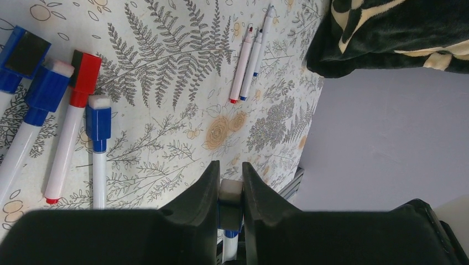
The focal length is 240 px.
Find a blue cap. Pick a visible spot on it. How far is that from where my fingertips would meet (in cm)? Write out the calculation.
Where the fingertips would meet: pixel (232, 165), depth ≈ 14.9 cm
Blue cap: pixel (49, 84), depth ≈ 13.2 cm
Ahead = object depth - fingertip depth = 13.2 - 14.9 = -1.7 cm
Right of the fingertips ≈ -10.2 cm
Down from the fingertips ≈ -4.7 cm
Straight-line distance = sqrt(ahead^2 + right^2 + down^2) = sqrt((-1.7)^2 + (-10.2)^2 + (-4.7)^2) = 11.4 cm
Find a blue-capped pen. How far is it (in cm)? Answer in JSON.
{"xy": [98, 107], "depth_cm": 15.9}
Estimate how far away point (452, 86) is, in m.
0.469
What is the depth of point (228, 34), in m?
0.247
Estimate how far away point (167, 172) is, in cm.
25.3
